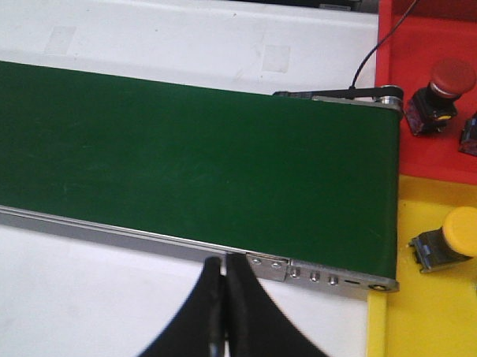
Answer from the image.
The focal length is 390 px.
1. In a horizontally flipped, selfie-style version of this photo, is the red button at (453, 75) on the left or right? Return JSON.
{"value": "left"}
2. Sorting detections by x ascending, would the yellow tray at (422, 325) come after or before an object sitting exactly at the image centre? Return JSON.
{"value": "after"}
